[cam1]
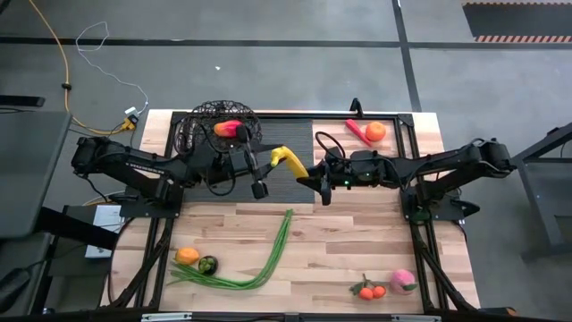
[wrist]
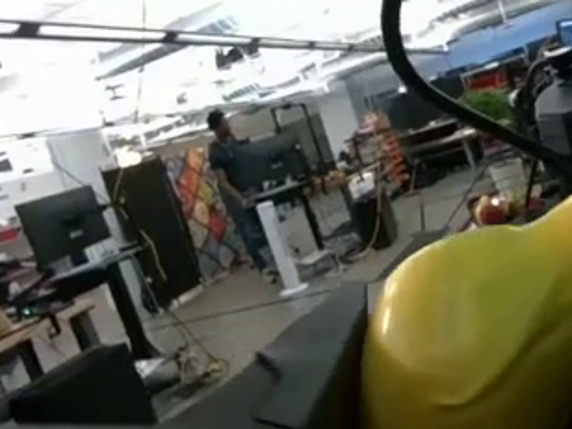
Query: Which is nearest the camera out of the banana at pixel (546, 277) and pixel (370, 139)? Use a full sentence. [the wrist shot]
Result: Comparing the banana at pixel (546, 277) and pixel (370, 139), the smaller distance from the camera belongs to the banana at pixel (546, 277).
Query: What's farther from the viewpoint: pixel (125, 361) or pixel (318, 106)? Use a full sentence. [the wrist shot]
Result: Looking at pixel (125, 361) and pixel (318, 106), the one further back is pixel (318, 106).
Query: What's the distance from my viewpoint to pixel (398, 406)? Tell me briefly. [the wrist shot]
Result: Measured from the camera, pixel (398, 406) is 0.08 m away.
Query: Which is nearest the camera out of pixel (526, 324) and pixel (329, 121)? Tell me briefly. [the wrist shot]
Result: Depth-wise, of pixel (526, 324) and pixel (329, 121), the nearer is pixel (526, 324).
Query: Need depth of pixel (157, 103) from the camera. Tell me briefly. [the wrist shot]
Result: The distance between the lens and pixel (157, 103) is 5.84 m.
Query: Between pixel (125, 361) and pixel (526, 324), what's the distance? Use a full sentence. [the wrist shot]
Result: A string stretched from pixel (125, 361) to pixel (526, 324) would measure 3.65 m.
